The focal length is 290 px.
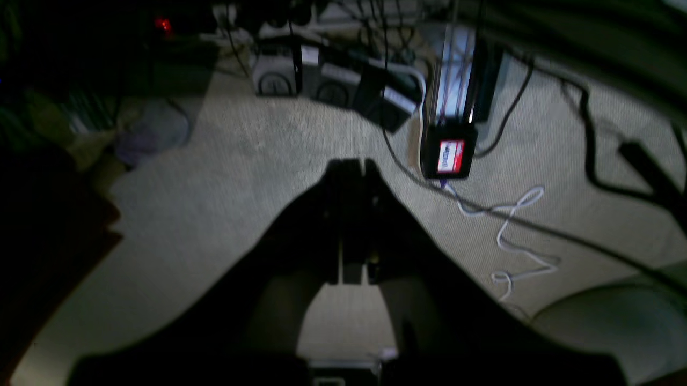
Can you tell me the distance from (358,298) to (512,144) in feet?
0.858

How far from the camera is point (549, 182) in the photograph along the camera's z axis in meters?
0.316

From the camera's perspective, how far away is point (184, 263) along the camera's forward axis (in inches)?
15.11

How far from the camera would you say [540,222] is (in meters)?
0.343

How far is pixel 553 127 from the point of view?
28.1 cm

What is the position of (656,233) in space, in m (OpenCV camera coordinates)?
(0.363, 0.044, 0.337)

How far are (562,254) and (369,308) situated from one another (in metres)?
0.258

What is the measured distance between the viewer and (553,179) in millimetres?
314

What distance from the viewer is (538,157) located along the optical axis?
30.0cm

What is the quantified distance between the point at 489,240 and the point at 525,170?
9.8 centimetres

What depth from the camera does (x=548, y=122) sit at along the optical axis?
279 mm

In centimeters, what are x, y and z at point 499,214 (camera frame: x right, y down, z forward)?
(17.7, 2.2, 34.0)

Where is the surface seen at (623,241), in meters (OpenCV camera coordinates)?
(0.335, 0.056, 0.349)

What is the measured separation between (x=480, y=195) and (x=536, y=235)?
0.096 m

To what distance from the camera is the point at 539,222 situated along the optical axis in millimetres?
343

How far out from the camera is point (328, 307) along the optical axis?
0.407 metres
